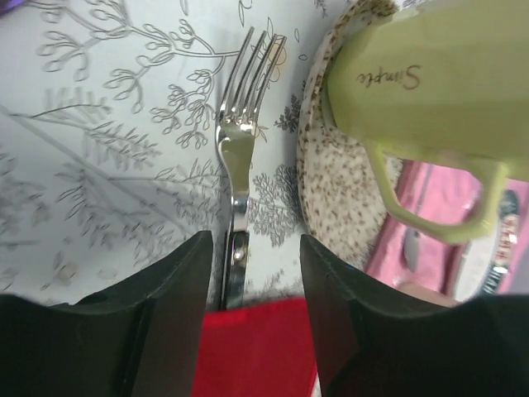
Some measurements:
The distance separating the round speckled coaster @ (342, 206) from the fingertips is 10.6 centimetres.
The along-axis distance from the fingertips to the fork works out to 6.1 centimetres.
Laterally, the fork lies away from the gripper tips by 1.0 centimetres left.
